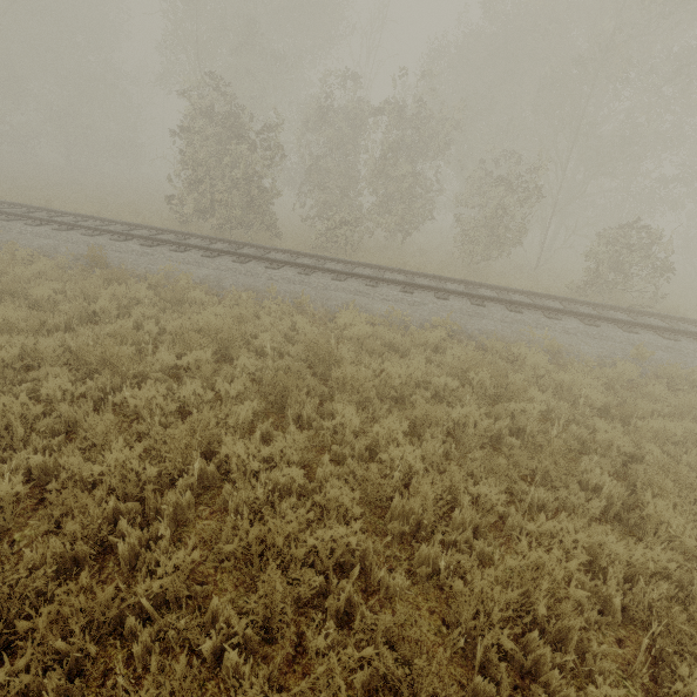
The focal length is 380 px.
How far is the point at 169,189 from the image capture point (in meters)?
29.6

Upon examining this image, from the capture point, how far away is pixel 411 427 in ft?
17.9

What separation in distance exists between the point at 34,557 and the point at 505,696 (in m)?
3.80

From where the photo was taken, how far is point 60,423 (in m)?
5.04

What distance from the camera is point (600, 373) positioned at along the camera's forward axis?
8.17 metres

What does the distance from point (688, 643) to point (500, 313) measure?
7.78 metres

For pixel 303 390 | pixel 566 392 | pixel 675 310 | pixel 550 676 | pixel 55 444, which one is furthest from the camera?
pixel 675 310

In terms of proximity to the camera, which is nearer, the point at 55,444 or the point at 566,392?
the point at 55,444

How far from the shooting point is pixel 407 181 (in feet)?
50.5

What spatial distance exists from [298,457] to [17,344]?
15.9 ft

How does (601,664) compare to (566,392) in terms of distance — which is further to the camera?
(566,392)

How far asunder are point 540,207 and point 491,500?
15.1 metres

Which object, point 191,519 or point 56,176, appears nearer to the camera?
point 191,519

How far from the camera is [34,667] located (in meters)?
2.56

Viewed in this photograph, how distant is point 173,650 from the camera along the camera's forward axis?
2915mm

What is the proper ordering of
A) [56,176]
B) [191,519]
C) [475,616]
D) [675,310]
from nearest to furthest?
[475,616] < [191,519] < [675,310] < [56,176]

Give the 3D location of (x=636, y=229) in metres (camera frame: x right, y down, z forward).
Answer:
(10.53, -4.36, 13.59)

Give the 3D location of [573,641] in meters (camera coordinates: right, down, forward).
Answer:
(1.85, 2.40, 3.06)

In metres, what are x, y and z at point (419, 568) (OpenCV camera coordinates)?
(0.66, 2.05, 3.49)

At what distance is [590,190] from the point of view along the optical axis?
26.0 m

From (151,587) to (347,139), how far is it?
62.2ft

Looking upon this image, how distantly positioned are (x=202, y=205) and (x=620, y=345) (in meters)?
15.3

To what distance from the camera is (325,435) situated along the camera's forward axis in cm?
521
